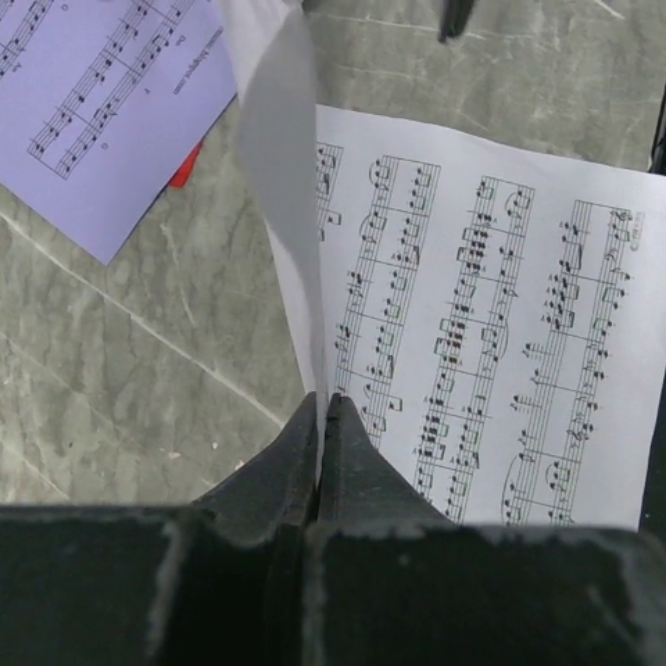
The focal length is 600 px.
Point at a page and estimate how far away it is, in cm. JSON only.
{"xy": [507, 253], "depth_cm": 24.7}
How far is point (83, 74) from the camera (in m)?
0.259
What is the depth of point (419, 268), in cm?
25.0
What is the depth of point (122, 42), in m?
0.259
